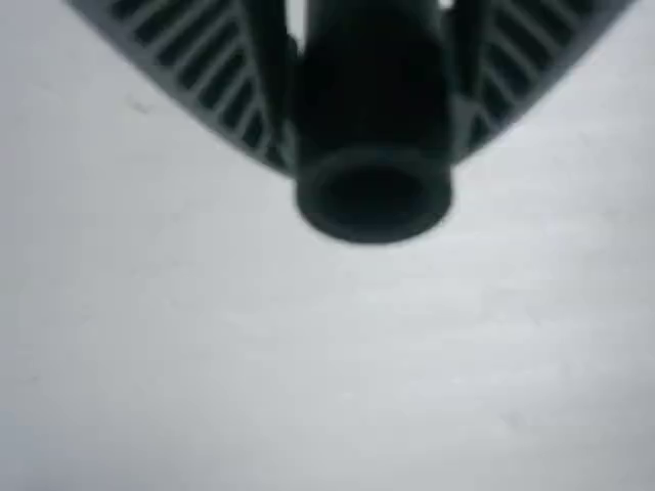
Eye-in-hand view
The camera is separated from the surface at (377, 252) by 9.2 in.
